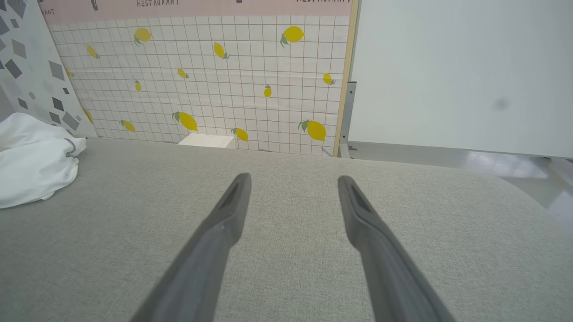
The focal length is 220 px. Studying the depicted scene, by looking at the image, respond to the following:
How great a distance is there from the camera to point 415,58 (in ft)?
2.76

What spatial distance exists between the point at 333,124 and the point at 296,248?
0.68 metres

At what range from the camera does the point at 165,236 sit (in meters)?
0.27

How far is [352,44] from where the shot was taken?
0.71 metres

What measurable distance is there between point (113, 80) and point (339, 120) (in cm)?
98.3

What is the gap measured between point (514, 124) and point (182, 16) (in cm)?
138.2

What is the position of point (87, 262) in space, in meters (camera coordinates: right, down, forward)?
(-0.220, 0.114, 0.234)

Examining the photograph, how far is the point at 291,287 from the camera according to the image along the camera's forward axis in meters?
0.22

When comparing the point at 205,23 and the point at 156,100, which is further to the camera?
the point at 156,100

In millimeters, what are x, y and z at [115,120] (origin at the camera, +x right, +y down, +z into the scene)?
(-827, -191, 1048)

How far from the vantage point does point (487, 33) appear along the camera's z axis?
0.76 metres

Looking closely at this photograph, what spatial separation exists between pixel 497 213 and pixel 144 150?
0.63m

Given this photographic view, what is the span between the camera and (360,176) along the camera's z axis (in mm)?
379

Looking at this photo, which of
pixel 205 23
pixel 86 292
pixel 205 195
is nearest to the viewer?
pixel 86 292

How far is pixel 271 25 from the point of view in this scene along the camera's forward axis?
73.0cm

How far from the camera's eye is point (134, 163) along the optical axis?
1.352 ft
